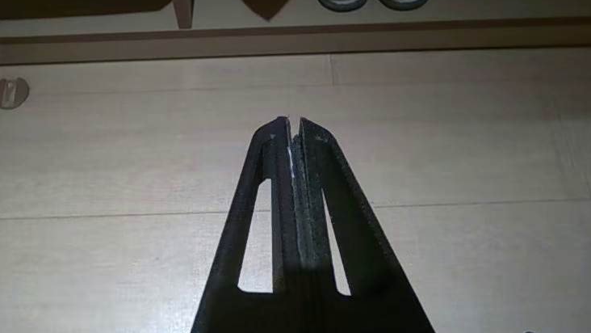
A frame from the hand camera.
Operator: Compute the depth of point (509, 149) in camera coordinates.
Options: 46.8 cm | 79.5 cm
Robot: 79.5 cm
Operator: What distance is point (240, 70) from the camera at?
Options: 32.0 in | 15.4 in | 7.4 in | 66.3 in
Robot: 32.0 in
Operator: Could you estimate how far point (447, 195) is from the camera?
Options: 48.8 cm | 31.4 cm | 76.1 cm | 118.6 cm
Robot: 76.1 cm
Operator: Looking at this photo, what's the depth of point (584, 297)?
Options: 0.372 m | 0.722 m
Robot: 0.722 m
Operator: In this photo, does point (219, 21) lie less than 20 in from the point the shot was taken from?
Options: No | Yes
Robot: No
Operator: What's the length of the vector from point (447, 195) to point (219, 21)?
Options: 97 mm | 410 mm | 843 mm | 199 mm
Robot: 410 mm
